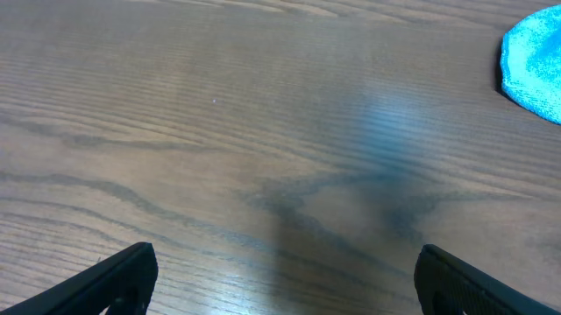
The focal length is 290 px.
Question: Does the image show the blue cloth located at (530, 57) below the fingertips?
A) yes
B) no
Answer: B

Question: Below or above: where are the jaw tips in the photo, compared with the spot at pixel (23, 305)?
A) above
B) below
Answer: A

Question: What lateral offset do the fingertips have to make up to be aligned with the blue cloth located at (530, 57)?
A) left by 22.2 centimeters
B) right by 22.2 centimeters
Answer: B

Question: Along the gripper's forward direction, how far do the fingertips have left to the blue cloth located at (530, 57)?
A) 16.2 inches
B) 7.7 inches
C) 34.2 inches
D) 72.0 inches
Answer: B

